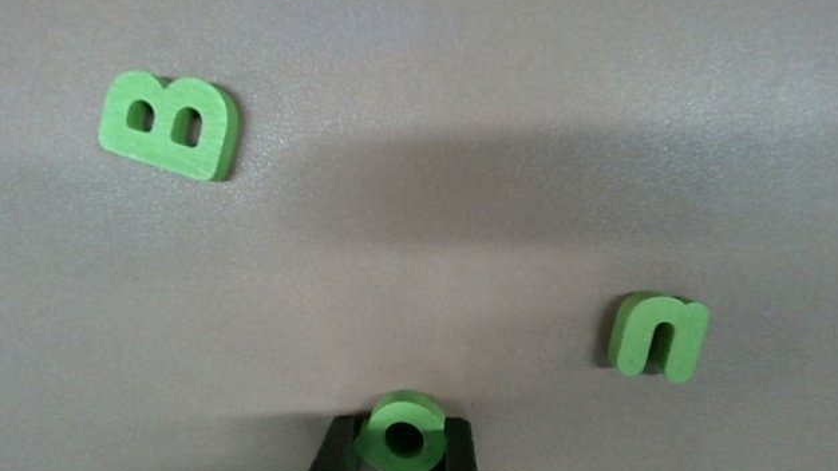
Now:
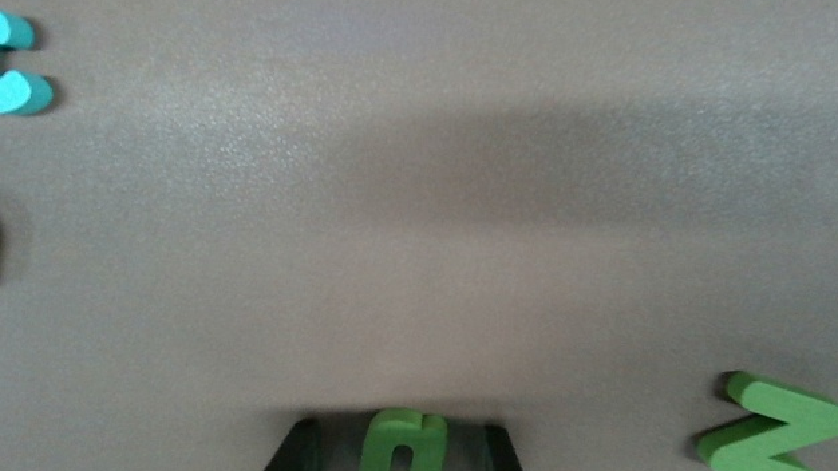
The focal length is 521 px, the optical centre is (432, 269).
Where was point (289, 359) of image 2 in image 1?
[539, 243]
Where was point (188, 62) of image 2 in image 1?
out of view
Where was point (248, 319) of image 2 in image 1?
[499, 202]
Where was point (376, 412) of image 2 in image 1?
[621, 296]
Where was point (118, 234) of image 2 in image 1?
[371, 115]
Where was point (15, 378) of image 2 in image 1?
[245, 276]
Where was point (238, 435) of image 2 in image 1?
[479, 329]
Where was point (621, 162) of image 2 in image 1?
out of view
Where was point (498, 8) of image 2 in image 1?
out of view
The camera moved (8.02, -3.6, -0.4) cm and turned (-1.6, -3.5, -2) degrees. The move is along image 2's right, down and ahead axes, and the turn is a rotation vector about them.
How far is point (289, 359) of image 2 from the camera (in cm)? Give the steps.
Match in image 1: (539, 243)
Lens distortion: small
Without the rotation = (539, 243) rotated by (1.6, 3.5, 2) degrees = (574, 232)
Shift in x = 574 - 289 = 285 px
Pixels from centre = 574 - 432 = 142 px
Depth = (focal length × move right - pixels from centre × move ahead) / shift = (521 × 8.02 - 142 × (-0.4)) / 285 = (4178.42 - (-56.8)) / 285 = 4235.22 / 285 = 14.9 cm
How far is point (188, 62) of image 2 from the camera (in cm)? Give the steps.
Match in image 1: out of view, so can't triangulate
Estimated depth ≈ 13.1 cm
